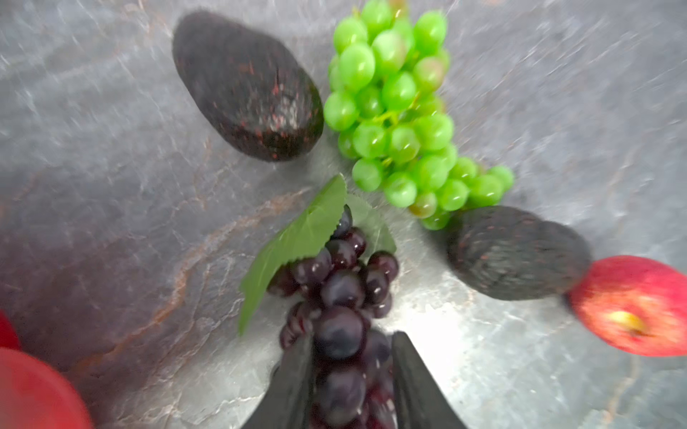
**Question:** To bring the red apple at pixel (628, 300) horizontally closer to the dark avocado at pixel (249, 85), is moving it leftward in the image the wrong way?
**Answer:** no

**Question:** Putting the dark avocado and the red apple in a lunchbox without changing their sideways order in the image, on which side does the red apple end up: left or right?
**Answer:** right

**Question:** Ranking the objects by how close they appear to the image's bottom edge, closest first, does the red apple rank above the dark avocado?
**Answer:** yes

